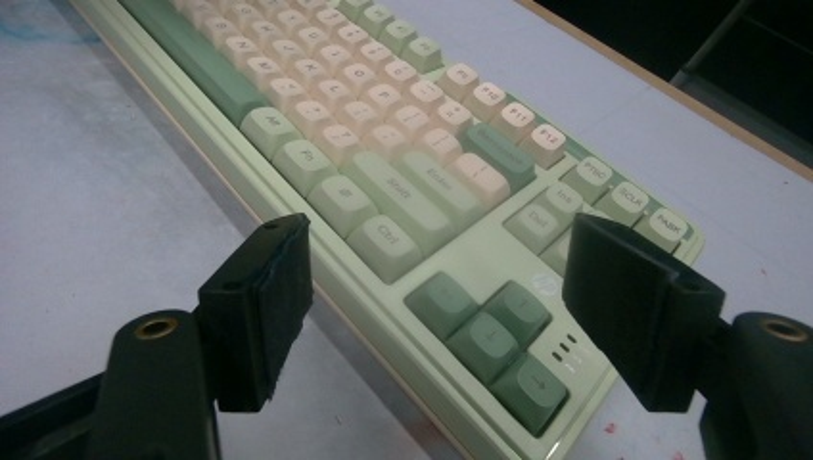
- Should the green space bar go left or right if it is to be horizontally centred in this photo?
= right
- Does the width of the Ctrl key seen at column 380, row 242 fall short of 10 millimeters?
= no
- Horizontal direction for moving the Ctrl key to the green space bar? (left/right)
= left
